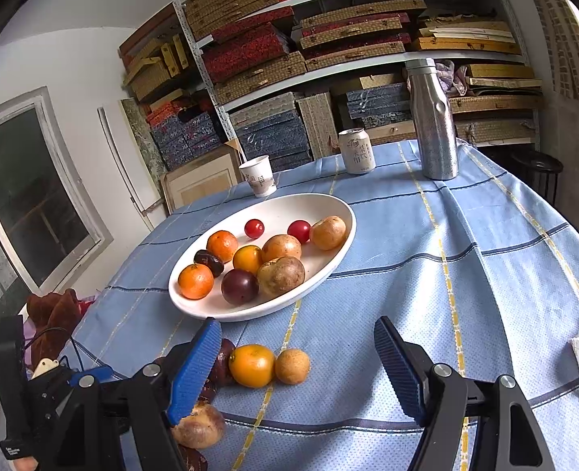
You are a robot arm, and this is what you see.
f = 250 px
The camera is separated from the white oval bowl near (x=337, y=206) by 0.331 metres.
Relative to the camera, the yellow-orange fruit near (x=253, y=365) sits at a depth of 0.164 metres.
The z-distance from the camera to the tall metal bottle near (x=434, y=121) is 0.319 metres.
